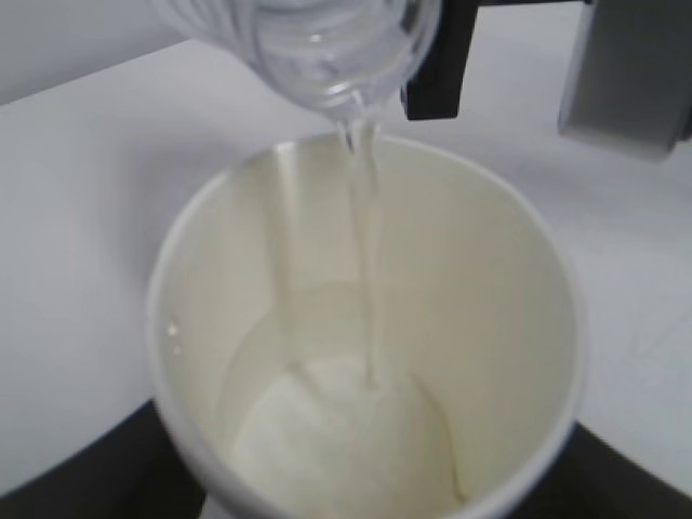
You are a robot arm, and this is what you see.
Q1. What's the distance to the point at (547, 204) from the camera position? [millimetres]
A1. 300

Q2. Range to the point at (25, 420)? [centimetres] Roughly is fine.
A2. 20

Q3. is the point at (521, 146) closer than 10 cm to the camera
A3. no

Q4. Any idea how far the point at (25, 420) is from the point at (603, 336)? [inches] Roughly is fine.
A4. 9

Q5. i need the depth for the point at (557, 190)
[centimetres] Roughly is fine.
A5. 31

